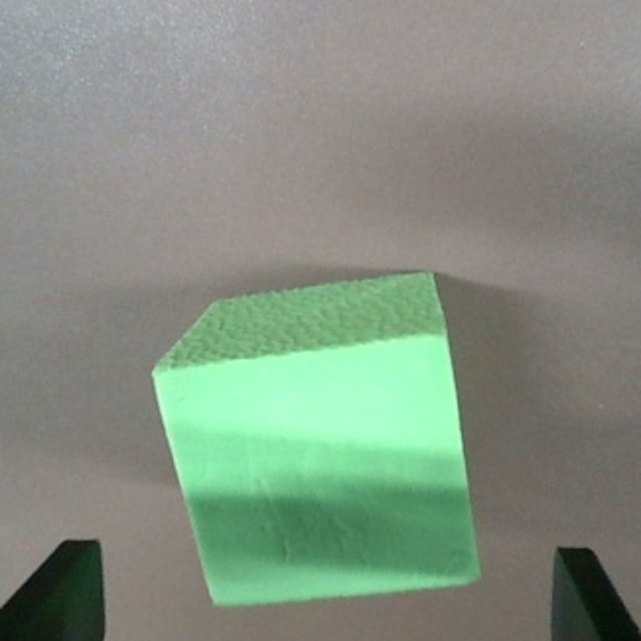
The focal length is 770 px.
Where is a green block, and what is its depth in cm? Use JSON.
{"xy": [306, 397], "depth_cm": 15.7}
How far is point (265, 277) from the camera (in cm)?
21.2
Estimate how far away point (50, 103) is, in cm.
20.1
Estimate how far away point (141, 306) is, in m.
0.22
